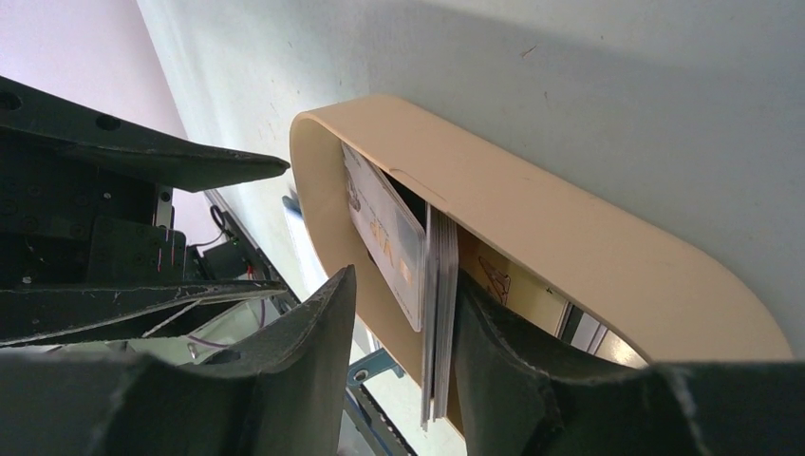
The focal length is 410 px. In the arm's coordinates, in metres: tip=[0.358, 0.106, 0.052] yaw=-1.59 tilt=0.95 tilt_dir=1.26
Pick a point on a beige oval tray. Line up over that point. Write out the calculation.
Beige oval tray: pixel (638, 277)
Where the gripper would land: (408, 271)
Error right in the image ≈ 0.067 m
Error up in the image ≈ 0.041 m
Image right, in the arm's axes = (cos(yaw), sin(yaw)) = (cos(-1.59), sin(-1.59)) = (-0.019, -1.000)
Image up, in the arm's axes = (-sin(yaw), cos(yaw)) = (1.000, -0.019)
Move = error right × image right + error up × image up = 0.067 × (-0.019, -1.000) + 0.041 × (1.000, -0.019) = (0.040, -0.068) m
Goal = tip + move = (0.358, 0.106) + (0.040, -0.068) = (0.398, 0.038) m
Length of the move = √(0.040² + (-0.068)²) = 0.079 m
Lined up already (within 0.02 m)? 0.079 ≥ 0.02, so no
